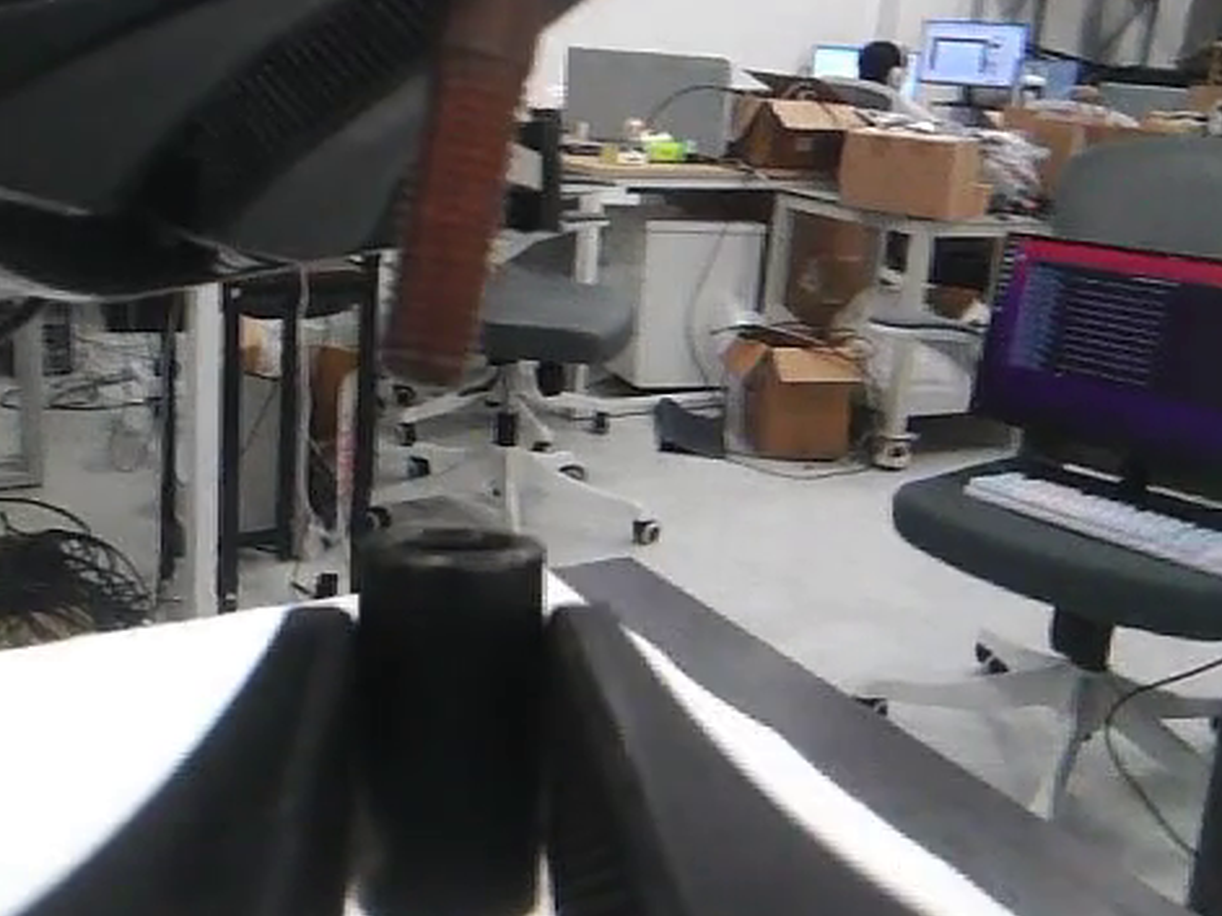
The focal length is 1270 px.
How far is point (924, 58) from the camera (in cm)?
549.5
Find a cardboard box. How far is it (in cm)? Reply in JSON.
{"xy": [787, 393], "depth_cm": 337.5}
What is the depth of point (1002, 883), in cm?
51.8
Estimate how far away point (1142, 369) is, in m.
1.89
